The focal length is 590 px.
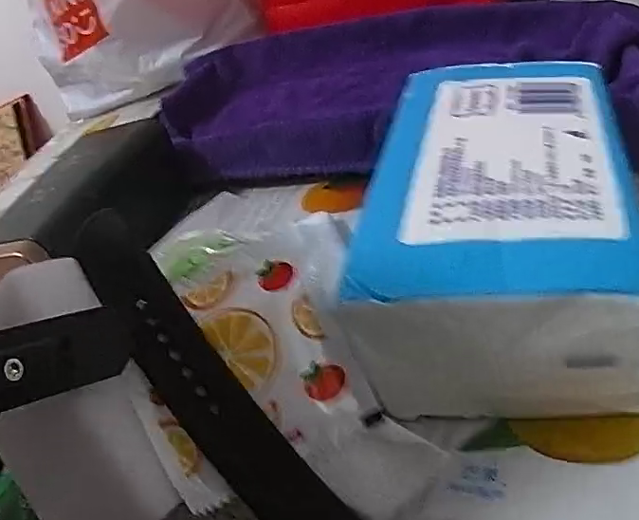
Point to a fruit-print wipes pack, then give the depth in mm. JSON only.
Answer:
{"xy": [277, 336], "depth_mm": 162}

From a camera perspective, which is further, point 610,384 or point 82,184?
point 82,184

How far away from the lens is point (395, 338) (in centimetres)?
16.1

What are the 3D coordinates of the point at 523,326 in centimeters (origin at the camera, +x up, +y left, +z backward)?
(-1.7, -5.3, -14.6)

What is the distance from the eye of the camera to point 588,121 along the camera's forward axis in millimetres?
194

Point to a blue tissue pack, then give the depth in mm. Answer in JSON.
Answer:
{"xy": [504, 232], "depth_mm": 156}

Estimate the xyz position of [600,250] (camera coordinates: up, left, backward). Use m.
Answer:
(0.004, -0.073, -0.142)

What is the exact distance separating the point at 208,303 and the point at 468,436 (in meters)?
0.090

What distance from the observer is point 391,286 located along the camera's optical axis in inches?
6.13

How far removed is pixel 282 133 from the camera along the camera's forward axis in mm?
317

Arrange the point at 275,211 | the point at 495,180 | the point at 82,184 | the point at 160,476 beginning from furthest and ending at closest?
1. the point at 275,211
2. the point at 82,184
3. the point at 495,180
4. the point at 160,476

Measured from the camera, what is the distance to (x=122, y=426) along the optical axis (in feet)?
0.489

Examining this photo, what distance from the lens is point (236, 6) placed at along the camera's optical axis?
56.5 cm

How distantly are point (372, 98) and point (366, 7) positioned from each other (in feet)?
0.529

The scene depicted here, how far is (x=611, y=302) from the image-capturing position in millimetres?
132

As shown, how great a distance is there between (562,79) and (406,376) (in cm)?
14.6

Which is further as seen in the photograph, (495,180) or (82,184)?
(82,184)

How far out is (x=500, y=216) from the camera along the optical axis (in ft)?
0.532

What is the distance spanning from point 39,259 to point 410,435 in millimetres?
192
